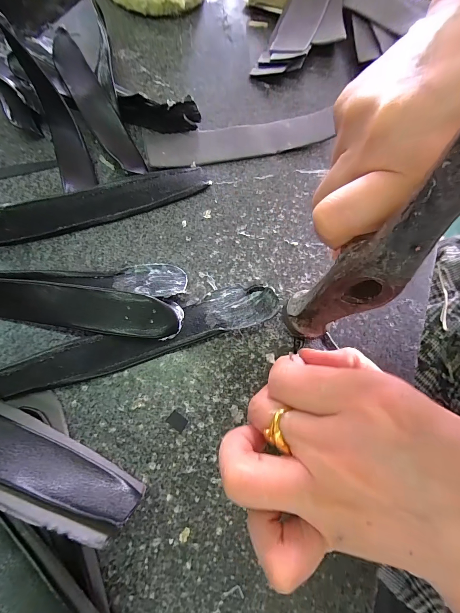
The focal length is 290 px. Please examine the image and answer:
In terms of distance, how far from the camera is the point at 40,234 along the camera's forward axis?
0.650 feet

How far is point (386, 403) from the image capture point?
0.102 m

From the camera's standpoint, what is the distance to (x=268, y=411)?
0.130 m

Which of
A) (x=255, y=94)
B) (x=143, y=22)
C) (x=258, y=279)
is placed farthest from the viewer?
(x=143, y=22)

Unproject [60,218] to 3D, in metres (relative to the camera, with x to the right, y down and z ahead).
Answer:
(-0.115, -0.059, 0.197)

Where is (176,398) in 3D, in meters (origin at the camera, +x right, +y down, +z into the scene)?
(-0.031, 0.053, 0.167)

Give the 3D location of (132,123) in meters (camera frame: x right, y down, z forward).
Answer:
(-0.083, -0.155, 0.246)

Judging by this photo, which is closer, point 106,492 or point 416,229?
point 416,229

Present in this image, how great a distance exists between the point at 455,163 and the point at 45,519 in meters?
0.193

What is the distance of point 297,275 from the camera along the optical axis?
0.199 metres

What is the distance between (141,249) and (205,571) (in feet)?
0.605

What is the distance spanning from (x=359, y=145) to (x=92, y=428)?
18.9 centimetres

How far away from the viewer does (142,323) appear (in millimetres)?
169

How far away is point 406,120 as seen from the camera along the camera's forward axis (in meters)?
0.105

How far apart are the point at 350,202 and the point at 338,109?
5.6 cm

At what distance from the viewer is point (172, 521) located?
0.145 metres

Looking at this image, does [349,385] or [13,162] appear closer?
[349,385]

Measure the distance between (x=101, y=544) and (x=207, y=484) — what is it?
55 mm

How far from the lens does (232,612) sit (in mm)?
134

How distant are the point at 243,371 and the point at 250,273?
2.63 inches

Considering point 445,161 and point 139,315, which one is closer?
point 445,161

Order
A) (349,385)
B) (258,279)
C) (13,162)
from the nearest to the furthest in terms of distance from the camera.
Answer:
(349,385)
(258,279)
(13,162)

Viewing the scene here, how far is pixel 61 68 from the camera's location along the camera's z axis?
0.249 metres
